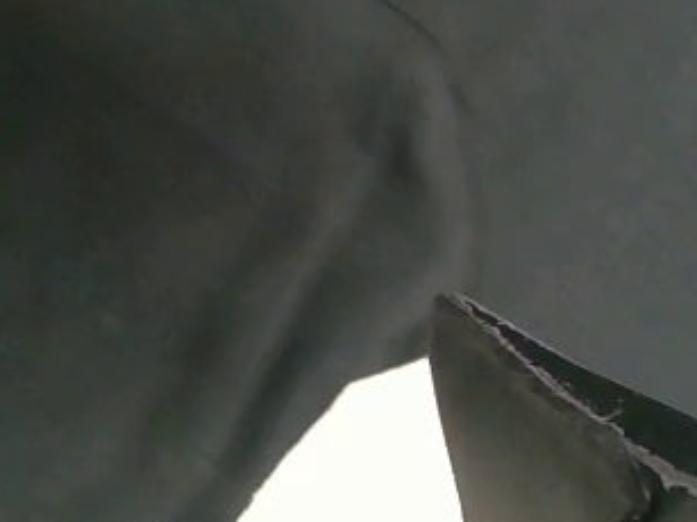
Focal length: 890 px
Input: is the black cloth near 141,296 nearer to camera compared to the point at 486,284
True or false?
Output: true
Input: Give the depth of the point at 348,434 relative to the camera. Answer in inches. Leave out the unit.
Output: 9.8
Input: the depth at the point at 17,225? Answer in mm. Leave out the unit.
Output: 167
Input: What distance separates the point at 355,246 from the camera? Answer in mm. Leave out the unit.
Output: 209
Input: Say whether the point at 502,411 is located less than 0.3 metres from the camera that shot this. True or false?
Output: true
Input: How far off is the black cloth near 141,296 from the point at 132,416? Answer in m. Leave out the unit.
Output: 0.032
